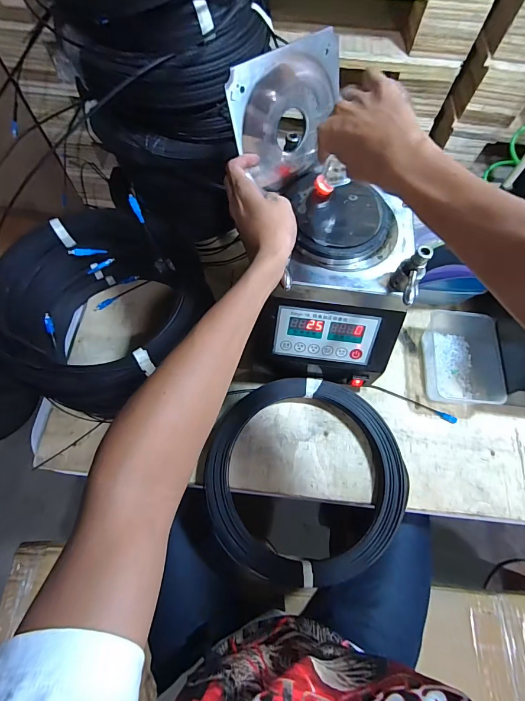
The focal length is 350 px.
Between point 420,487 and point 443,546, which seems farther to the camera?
point 443,546

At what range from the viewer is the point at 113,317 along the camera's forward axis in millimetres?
689

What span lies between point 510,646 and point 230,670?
2.021ft

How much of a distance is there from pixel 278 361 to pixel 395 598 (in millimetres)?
439

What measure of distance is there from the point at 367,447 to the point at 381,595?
239 millimetres

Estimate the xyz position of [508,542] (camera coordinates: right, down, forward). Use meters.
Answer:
(0.900, 0.701, 1.264)

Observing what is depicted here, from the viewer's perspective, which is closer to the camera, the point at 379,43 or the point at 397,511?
the point at 397,511

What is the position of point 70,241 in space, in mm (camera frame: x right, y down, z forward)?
(-318, -180, 573)

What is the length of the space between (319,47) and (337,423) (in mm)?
547

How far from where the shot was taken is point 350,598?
0.591m

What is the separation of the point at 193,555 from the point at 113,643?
424 mm

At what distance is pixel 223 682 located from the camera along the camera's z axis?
0.301 metres

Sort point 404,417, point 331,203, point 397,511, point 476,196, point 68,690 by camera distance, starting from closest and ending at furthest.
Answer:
point 68,690, point 476,196, point 331,203, point 397,511, point 404,417

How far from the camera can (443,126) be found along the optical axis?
86.3cm

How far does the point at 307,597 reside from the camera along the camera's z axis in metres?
0.645

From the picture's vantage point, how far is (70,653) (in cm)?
17.8

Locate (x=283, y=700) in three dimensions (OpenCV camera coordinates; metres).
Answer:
(0.015, 0.250, 0.247)

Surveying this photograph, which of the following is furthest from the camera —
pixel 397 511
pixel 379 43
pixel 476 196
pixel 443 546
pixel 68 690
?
pixel 443 546

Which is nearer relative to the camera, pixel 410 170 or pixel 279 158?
pixel 410 170

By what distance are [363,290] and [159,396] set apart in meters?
0.315

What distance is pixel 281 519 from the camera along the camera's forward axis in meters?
1.280

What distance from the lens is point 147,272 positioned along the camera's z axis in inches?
25.59

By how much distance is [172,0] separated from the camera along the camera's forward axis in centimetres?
44.5
